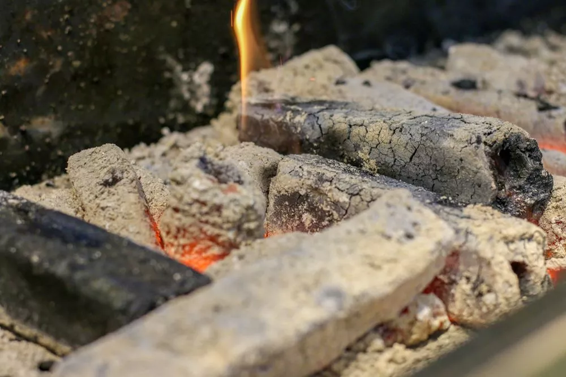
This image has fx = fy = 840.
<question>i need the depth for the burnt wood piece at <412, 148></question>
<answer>34 cm</answer>
